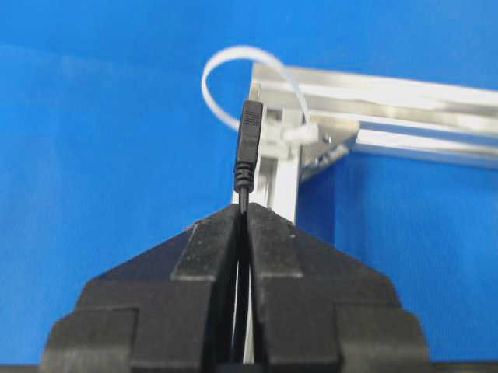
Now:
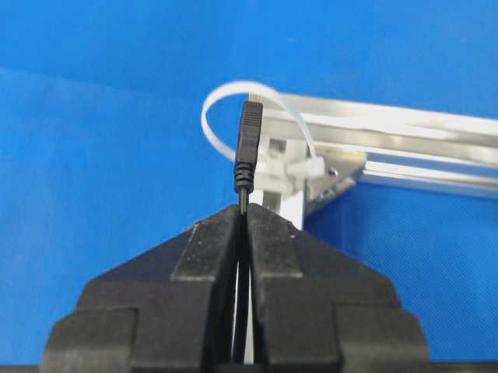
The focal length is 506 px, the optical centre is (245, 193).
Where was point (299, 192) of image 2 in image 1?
[295, 158]
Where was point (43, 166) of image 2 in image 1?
[48, 133]
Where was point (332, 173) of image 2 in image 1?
[326, 140]
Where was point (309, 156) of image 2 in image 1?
[304, 123]
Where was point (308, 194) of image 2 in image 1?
[303, 159]
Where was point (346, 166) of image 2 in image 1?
[340, 135]
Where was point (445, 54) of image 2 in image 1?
[440, 29]
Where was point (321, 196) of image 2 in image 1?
[316, 163]
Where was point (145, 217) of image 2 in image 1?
[147, 182]
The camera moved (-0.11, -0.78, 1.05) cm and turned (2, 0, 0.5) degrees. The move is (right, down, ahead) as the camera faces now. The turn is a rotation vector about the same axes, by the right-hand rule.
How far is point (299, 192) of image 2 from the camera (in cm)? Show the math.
Same point in image 1: (295, 158)
Lens distortion: small
Corrected for the turn = (295, 158) rotated by (-2, 0, -0.5) degrees = (295, 175)
Disparity in y = 175 − 192 = -17 px
Pixels from centre = 175 − 193 = -18 px
Depth = (focal length × move down − pixels from centre × move ahead) ÷ disparity = (506 × (-0.78) − (-18) × 1.05) ÷ (-17) = (-394.68 − (-18.9)) ÷ (-17) = -375.78 ÷ (-17) = 22.1 cm
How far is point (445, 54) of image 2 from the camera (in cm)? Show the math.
Same point in image 1: (440, 29)
Lens distortion: small
Corrected for the turn = (440, 29) rotated by (-2, 0, -0.5) degrees = (437, 47)
Disparity in x = 437 − 445 = -8 px, too small to triangulate
Depth ≈ 31.6 cm
